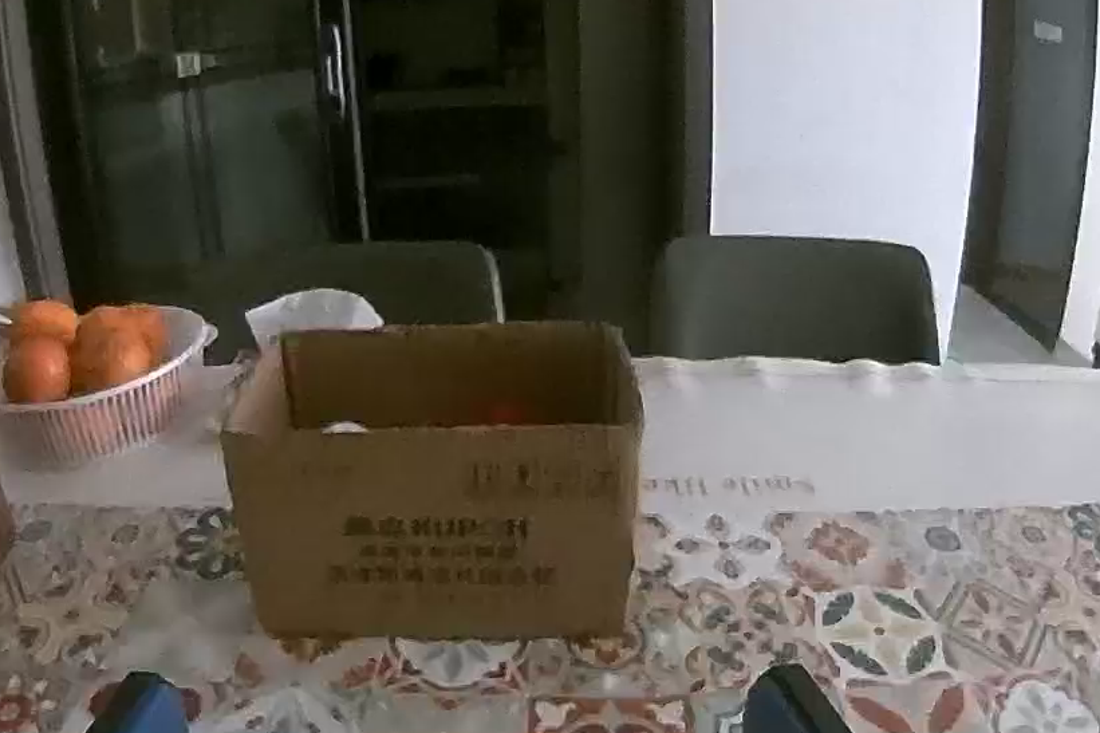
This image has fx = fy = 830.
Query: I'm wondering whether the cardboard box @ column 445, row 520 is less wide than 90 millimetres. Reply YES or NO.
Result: NO
